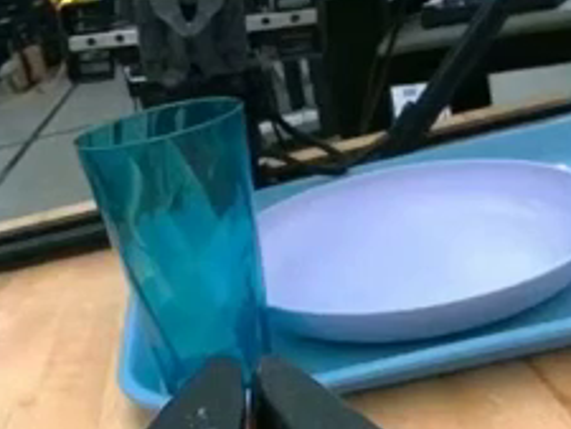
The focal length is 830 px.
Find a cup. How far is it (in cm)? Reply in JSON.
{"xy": [168, 156], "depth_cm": 39.2}
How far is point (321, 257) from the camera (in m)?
0.59
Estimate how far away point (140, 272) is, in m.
0.43
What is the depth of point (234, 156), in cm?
41.0
